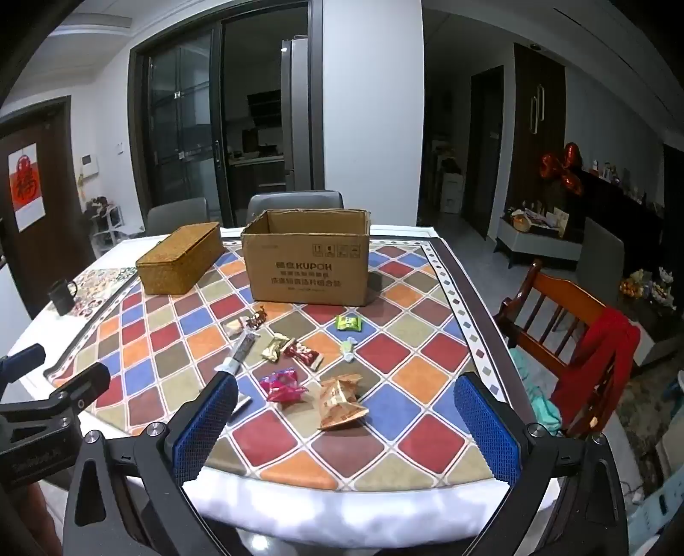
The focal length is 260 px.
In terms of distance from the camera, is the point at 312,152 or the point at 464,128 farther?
the point at 464,128

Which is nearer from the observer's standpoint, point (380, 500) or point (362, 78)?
point (380, 500)

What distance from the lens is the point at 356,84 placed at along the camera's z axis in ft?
3.804

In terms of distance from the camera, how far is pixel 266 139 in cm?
329.9

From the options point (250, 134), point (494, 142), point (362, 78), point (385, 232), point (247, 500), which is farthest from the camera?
point (250, 134)

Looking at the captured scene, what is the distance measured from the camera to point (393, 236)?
820mm

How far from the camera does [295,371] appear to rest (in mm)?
378

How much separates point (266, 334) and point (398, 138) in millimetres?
1410

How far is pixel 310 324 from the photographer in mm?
471

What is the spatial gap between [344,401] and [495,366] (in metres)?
0.258

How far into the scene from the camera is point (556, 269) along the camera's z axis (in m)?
2.134

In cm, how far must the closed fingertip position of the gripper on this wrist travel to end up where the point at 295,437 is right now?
22.3

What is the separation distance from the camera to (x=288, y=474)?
24.6cm

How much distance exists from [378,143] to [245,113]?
2804 mm

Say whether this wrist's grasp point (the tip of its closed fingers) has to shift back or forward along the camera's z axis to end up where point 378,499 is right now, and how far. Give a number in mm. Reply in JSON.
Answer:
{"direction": "forward", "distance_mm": 93}

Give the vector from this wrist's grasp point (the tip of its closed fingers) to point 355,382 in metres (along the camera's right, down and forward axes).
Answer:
(0.012, 0.075, 0.195)

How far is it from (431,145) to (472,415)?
13.632 feet

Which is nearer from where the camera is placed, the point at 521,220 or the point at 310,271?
the point at 310,271

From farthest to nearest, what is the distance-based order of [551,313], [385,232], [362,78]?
[551,313] → [362,78] → [385,232]

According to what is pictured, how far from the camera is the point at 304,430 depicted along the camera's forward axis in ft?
0.985

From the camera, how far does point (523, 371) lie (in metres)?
0.505

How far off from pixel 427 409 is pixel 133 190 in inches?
95.80

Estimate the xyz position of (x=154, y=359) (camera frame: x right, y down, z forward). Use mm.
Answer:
(-352, 118, 381)

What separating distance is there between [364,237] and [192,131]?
1854 millimetres

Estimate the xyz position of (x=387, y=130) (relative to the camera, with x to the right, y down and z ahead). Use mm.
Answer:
(246, -960, 1318)

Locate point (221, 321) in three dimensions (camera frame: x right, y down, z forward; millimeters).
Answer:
(-242, 53, 473)

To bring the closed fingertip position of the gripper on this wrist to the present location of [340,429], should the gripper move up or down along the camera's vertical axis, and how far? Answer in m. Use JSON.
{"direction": "down", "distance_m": 0.132}
